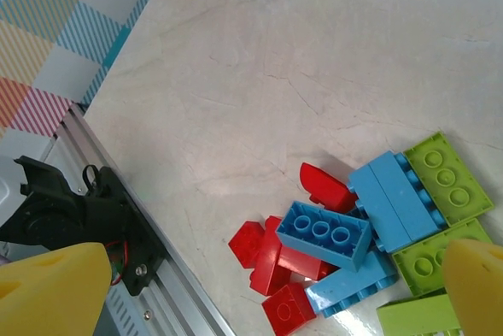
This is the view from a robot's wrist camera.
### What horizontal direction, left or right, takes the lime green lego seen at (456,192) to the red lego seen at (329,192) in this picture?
Left.

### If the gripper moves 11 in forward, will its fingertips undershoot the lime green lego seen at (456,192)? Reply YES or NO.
NO.

